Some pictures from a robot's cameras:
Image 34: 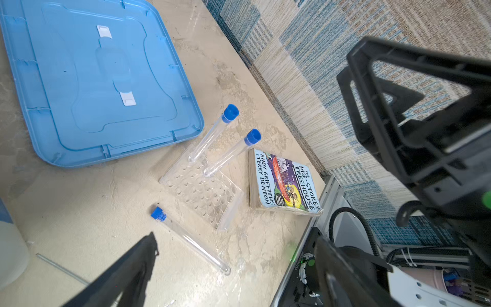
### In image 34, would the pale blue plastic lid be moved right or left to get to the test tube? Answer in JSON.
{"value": "right"}

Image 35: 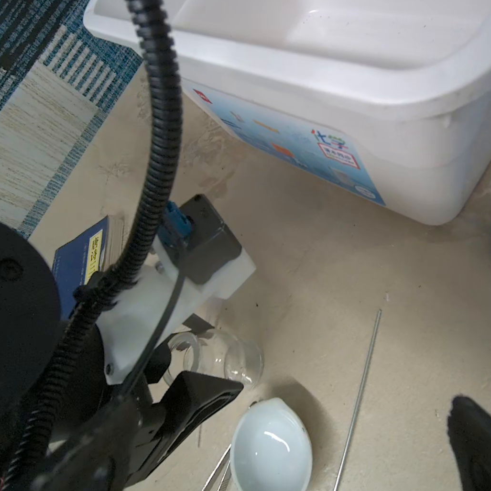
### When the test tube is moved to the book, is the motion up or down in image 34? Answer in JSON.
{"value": "down"}

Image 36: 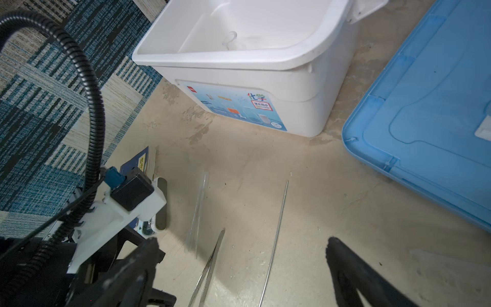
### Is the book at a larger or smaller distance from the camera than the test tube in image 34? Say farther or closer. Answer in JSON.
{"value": "farther"}

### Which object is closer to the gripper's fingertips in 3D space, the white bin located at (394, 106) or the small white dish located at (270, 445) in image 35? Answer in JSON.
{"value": "white bin"}

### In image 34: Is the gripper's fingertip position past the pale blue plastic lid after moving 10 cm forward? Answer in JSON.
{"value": false}

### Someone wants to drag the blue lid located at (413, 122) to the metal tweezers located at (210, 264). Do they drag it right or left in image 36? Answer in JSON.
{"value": "left"}

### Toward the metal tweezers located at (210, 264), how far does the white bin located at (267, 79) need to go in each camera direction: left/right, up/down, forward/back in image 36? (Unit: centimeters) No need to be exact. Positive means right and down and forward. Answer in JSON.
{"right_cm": -7, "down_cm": 23, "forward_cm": 9}

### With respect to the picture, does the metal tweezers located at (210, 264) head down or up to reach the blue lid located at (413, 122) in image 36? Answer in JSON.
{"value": "up"}

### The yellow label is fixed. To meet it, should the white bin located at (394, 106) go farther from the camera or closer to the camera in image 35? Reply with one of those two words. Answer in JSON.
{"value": "farther"}

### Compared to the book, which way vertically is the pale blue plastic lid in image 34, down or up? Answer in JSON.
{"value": "up"}

